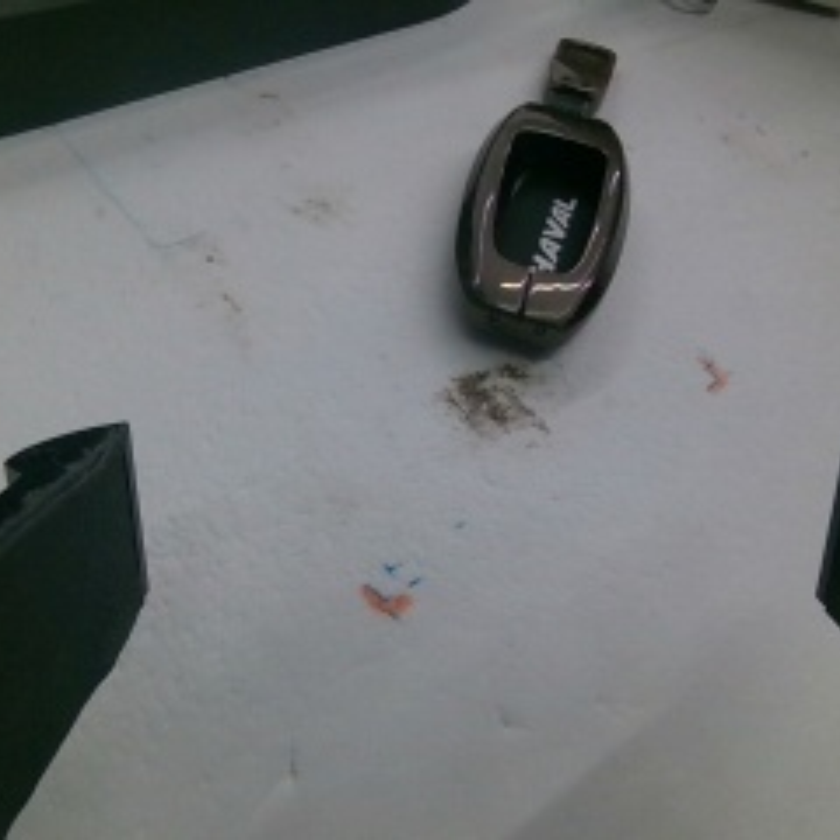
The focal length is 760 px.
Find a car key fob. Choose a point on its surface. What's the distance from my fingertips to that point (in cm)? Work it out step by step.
Where the fingertips would meet: pixel (471, 470), depth ≈ 11.4 cm
Car key fob: pixel (544, 222), depth ≈ 19.3 cm
Forward = object depth − fingertip depth = 19.3 − 11.4 = 7.9 cm
Right of the fingertips ≈ 2.5 cm
Down from the fingertips ≈ -5.8 cm
Distance = √(forward² + right² + down²) = √(7.9² + 2.5² + (-5.8)²) = 10.1 cm
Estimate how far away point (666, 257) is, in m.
0.208
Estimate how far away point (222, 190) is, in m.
0.201
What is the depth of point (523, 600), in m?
0.141
